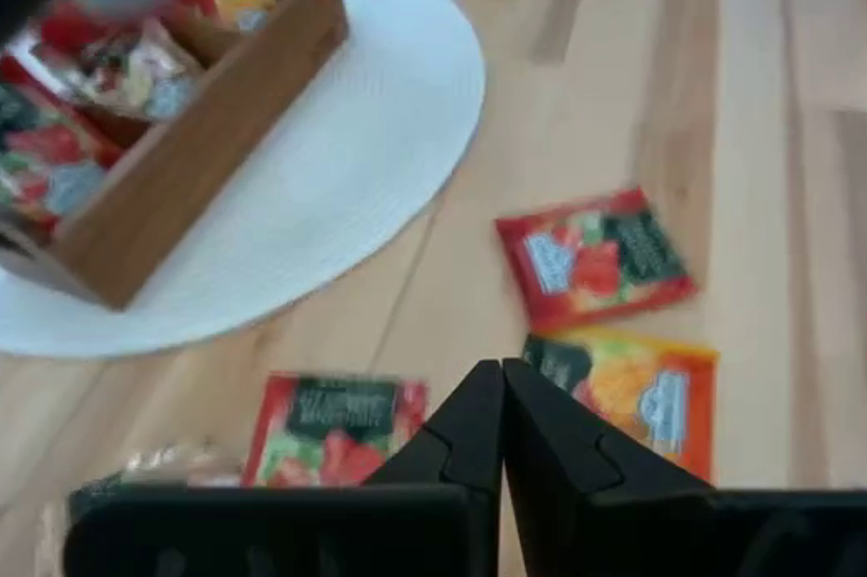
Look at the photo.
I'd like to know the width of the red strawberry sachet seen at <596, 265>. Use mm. The true width of the red strawberry sachet seen at <596, 265> is 77 mm.
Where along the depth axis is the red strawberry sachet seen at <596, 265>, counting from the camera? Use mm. The red strawberry sachet seen at <596, 265> sits 256 mm from the camera.
